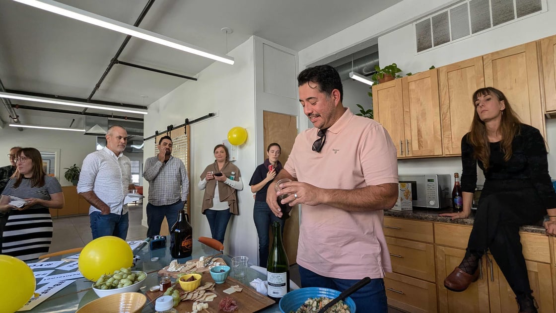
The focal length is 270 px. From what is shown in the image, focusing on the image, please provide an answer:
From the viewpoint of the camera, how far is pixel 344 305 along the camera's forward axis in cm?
81

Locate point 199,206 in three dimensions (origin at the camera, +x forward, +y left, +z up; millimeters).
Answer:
(5129, 1503, -959)

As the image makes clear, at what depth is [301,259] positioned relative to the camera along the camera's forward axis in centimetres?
124

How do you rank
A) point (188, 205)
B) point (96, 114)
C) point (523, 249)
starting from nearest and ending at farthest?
point (523, 249)
point (188, 205)
point (96, 114)

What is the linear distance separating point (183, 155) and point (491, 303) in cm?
527

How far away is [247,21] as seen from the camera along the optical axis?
3.59m

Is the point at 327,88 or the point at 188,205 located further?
the point at 188,205

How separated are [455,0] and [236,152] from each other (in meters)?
3.29

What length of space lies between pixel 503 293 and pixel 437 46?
2.45 m

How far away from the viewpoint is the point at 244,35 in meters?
3.94

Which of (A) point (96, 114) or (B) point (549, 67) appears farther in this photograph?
(A) point (96, 114)

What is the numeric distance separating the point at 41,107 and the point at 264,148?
720 cm

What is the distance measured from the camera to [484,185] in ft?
7.27

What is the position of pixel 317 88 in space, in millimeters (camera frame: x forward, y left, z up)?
(1156, -171, 294)

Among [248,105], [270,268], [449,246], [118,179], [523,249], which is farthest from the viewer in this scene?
[248,105]

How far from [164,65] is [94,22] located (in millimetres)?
2352

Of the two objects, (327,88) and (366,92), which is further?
(366,92)

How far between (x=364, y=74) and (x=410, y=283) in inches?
136

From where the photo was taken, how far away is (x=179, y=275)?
1.20 m

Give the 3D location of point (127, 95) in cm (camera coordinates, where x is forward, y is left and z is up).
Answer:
(664, 375, 151)

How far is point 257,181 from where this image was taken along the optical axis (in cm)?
351

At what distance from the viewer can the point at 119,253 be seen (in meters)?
1.21

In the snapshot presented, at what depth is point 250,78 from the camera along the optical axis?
3.97 metres
